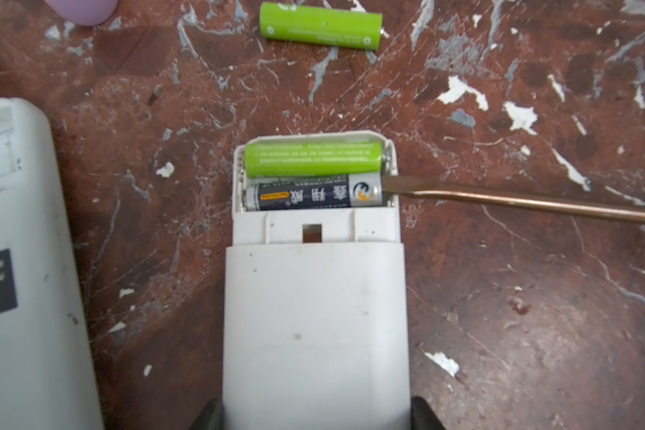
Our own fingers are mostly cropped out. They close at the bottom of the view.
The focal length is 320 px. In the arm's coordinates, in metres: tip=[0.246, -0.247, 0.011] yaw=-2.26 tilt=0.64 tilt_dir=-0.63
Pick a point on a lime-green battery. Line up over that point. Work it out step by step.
Lime-green battery: at (289, 22)
Going straight down, the gripper lands at: (318, 421)
Error right in the image ≈ -0.009 m
Error up in the image ≈ 0.122 m
Image right, in the arm's axes = (cos(yaw), sin(yaw)) = (cos(-2.26), sin(-2.26)) = (-0.636, -0.772)
Image up, in the arm's axes = (-sin(yaw), cos(yaw)) = (0.772, -0.636)
Move = error right × image right + error up × image up = -0.009 × (-0.636, -0.772) + 0.122 × (0.772, -0.636) = (0.100, -0.071) m
New position = tip + move = (0.246, -0.247) + (0.100, -0.071) = (0.346, -0.318) m
Length of the move = √(0.100² + (-0.071)²) = 0.123 m
Lined up before the move (within 0.02 m)? 0.123 ≥ 0.02, so no
